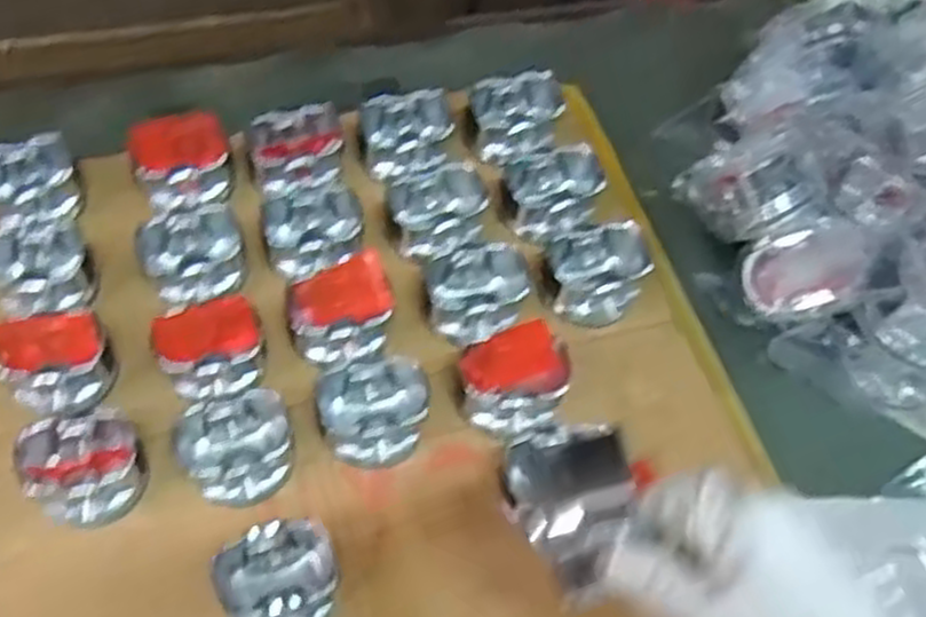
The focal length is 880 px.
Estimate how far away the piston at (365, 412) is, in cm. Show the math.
Edge pixels: (315, 412), (428, 412)
Real size ≈ 7.2 cm
Size in pixels = 428 - 315 = 113 px
Distance = focal length × real size / size in pixels = 880 × 7.2 / 113 = 56.1 cm
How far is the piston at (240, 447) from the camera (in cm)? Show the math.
Edge pixels: (172, 445), (293, 445)
Real size ≈ 7.6 cm
Size in pixels = 293 - 172 = 121 px
Distance = focal length × real size / size in pixels = 880 × 7.6 / 121 = 55.3 cm
